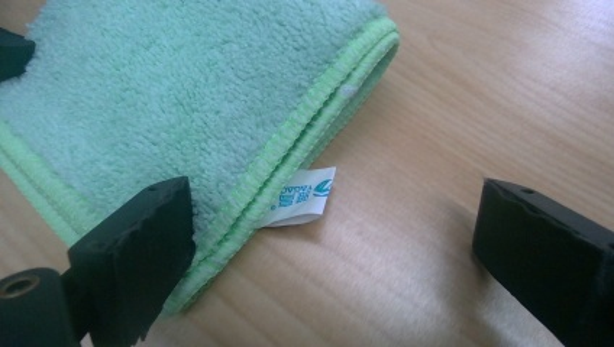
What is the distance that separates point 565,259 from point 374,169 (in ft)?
0.19

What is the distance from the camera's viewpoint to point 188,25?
10.8 cm

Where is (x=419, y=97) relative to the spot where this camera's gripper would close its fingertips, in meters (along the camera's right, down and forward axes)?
(0.035, -0.036, 0.011)

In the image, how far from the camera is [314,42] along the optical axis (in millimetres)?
94

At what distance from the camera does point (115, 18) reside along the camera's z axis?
11.6 cm

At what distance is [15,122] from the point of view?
11.6 cm

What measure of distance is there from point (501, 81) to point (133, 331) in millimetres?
147

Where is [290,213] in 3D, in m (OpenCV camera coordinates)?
(-0.005, 0.013, 0.099)

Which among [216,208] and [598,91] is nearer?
[216,208]

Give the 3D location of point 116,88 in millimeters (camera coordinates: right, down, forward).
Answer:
(-67, -30, 110)

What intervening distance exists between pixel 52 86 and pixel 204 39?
0.205 feet

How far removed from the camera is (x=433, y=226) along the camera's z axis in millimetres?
101

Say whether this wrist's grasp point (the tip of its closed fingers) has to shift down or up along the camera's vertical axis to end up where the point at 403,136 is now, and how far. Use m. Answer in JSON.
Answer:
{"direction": "up", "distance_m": 0.020}

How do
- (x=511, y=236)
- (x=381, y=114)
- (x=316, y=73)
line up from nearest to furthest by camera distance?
(x=511, y=236)
(x=316, y=73)
(x=381, y=114)

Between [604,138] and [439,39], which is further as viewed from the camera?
[439,39]

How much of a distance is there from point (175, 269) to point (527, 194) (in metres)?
0.09

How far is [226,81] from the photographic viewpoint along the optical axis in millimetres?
102

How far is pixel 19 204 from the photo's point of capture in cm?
10.8

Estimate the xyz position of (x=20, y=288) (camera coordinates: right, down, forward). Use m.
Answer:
(-0.045, 0.018, 0.049)

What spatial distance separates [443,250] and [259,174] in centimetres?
6.2

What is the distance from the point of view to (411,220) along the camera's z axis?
102mm

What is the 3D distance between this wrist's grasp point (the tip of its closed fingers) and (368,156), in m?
0.02

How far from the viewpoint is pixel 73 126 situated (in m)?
0.11

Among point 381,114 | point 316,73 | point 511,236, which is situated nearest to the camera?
point 511,236

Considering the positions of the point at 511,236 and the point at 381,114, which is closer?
the point at 511,236

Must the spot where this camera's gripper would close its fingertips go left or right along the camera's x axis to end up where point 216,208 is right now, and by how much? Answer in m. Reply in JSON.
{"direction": "left", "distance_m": 0.035}
